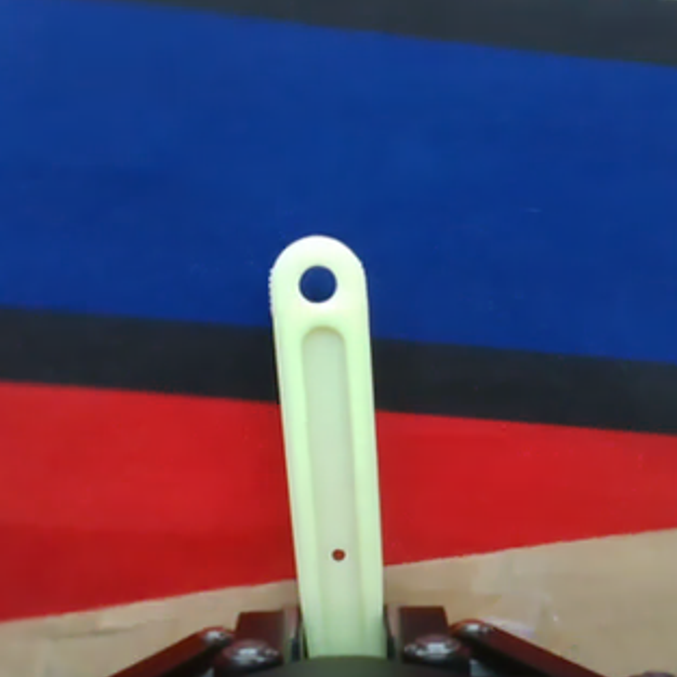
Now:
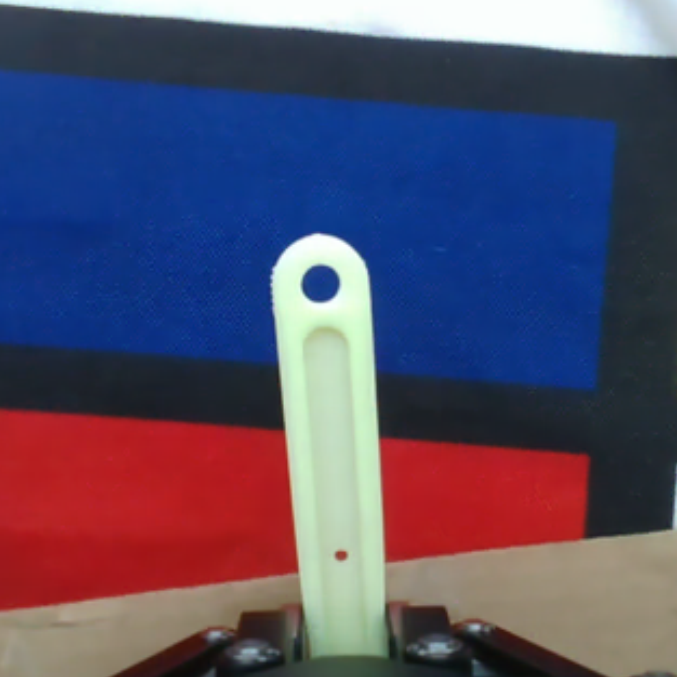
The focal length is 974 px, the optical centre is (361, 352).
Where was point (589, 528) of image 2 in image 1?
out of view
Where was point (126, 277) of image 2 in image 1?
[183, 237]
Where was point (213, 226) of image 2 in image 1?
[280, 181]
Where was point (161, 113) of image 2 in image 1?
[223, 54]
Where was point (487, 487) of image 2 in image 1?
[579, 471]
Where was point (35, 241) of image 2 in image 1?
[81, 195]
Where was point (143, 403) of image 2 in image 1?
[202, 377]
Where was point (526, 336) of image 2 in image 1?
[622, 306]
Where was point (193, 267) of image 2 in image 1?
[258, 226]
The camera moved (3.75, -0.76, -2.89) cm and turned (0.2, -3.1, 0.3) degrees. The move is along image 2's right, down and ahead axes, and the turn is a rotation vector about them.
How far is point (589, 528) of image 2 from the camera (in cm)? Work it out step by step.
Match in image 1: out of view, so can't triangulate
Estimated depth ≈ 30.1 cm
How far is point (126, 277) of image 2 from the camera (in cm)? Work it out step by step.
Match in image 1: (183, 237)
Lens distortion: small
With the camera's turn undone = (183, 237) rotated by (-0.2, 3.1, -0.3) degrees = (236, 242)
Shift in x = 236 - 126 = 110 px
Pixels from centre = 236 - 361 = -125 px
Depth = (focal length * move right - pixels from centre * move ahead) / shift = (974 * 3.75 - (-125) * (-2.89)) / 110 = (3652.5 - 361.25) / 110 = 3291.25 / 110 = 29.9 cm
